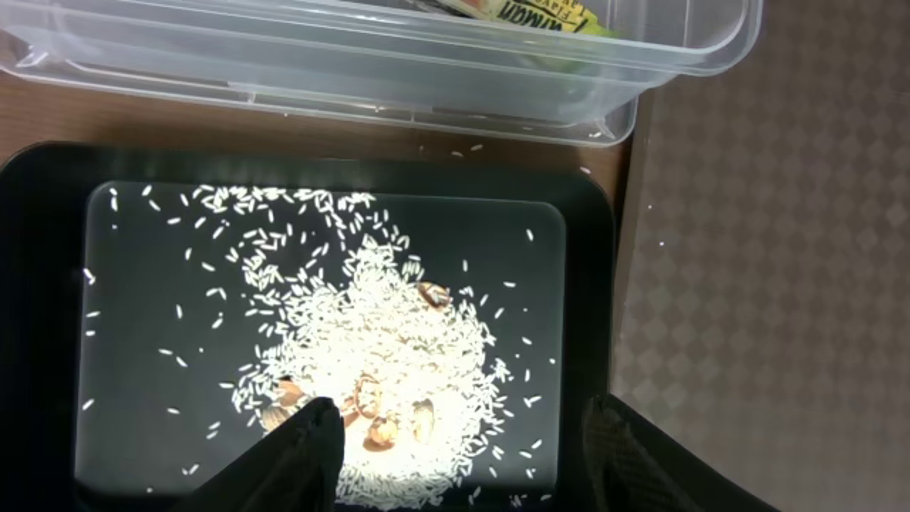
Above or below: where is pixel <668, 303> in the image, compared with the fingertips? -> Above
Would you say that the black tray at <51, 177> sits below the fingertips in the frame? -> No
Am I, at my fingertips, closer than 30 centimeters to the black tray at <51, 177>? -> Yes
